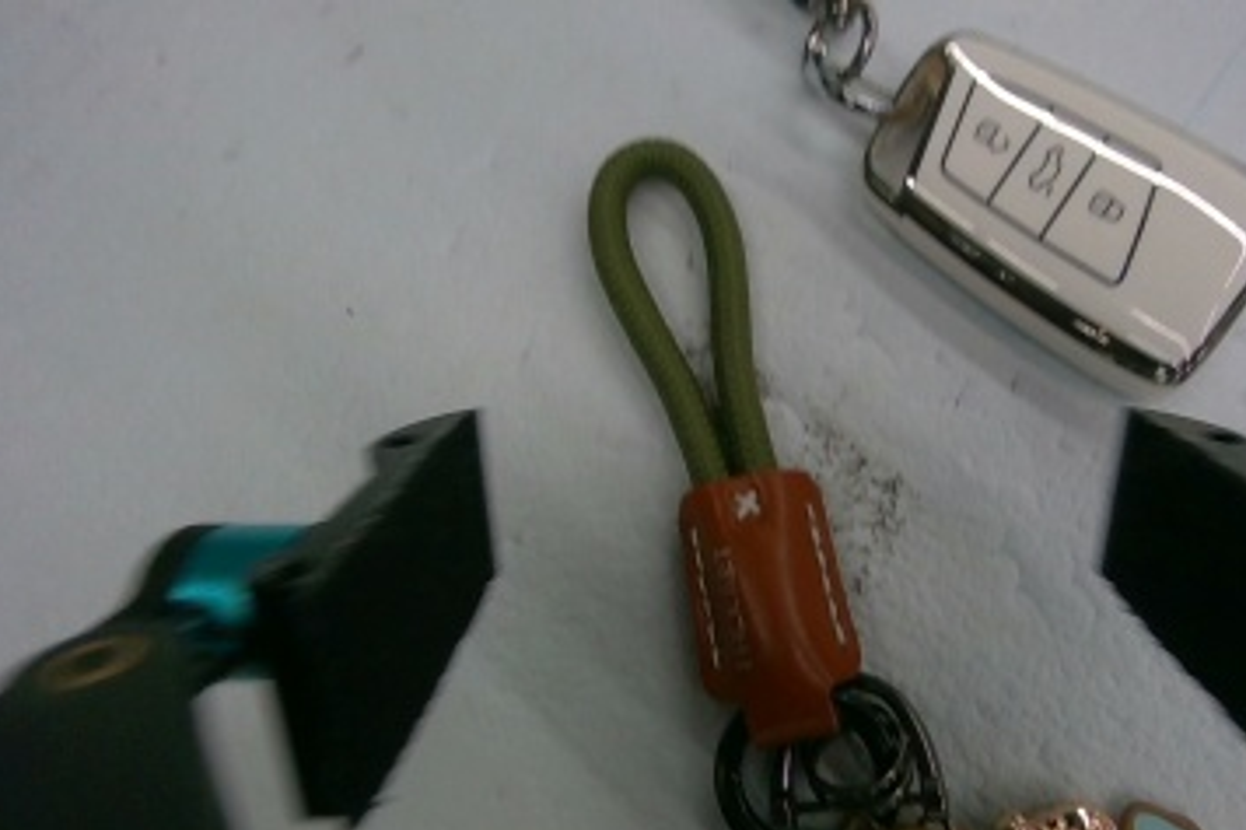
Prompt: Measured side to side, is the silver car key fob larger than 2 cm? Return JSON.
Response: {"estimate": true}

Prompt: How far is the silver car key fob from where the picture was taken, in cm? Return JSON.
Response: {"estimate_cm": 12.3}

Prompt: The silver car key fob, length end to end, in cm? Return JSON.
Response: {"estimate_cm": 6.4}

